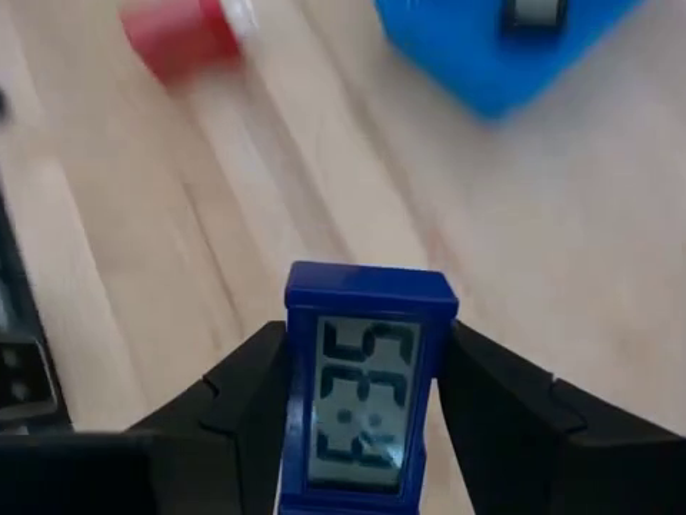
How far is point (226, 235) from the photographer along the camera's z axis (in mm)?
266

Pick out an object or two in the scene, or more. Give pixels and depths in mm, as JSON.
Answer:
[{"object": "small dark blue digital clock", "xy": [365, 389], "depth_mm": 98}]

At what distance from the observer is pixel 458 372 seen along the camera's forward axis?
8.8 cm

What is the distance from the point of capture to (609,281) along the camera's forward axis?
0.797 ft

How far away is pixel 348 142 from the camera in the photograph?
0.27m

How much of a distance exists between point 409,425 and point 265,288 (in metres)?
0.17

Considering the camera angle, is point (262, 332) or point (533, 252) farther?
point (533, 252)

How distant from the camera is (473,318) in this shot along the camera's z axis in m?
0.24

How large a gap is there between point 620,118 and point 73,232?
12.85 inches

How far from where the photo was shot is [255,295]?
25.6 centimetres

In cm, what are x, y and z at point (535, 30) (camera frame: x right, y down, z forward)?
(10.7, -12.7, 26.4)

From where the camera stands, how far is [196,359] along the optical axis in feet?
0.82

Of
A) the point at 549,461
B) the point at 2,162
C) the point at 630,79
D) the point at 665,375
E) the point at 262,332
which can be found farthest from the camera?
the point at 2,162

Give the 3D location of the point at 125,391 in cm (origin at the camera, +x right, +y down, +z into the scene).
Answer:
(-12.3, 7.5, 25.1)

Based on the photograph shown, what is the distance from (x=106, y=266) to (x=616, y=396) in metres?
0.29

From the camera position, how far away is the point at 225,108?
285 mm

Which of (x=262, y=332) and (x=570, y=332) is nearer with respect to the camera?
(x=262, y=332)
